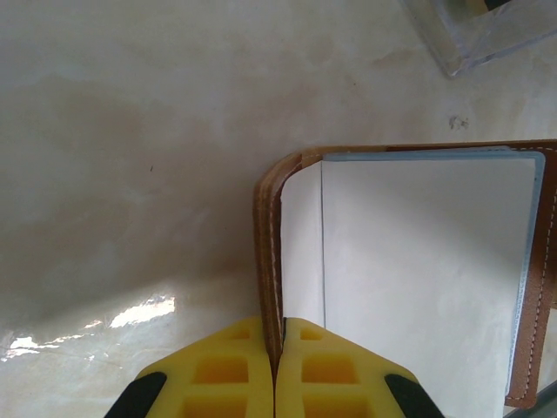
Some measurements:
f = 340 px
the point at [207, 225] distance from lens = 11.7 centimeters
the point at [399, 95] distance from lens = 14.2 centimeters
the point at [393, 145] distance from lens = 14.5 centimeters
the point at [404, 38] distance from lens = 13.8 centimeters
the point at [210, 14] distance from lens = 10.3 centimeters
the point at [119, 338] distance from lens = 11.1 centimeters
